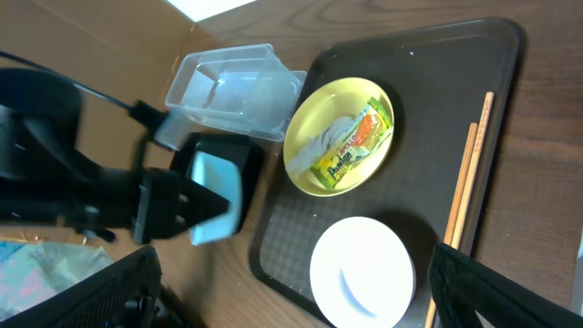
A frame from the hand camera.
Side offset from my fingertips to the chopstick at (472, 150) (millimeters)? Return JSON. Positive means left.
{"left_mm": -197}
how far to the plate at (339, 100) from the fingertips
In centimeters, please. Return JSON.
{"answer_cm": 39.3}
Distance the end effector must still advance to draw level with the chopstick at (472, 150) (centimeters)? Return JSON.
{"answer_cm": 22.4}
